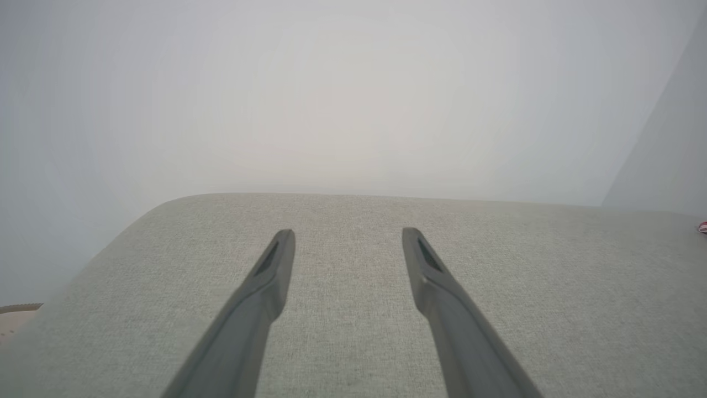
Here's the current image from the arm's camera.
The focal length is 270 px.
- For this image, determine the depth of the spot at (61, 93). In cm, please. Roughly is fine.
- 48 centimeters
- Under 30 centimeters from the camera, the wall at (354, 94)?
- No
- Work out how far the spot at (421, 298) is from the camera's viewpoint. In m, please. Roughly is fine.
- 0.08 meters
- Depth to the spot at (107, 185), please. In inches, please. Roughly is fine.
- 23 inches
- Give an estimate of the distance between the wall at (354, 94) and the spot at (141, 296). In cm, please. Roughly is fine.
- 45 centimeters
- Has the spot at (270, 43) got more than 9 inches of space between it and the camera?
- Yes
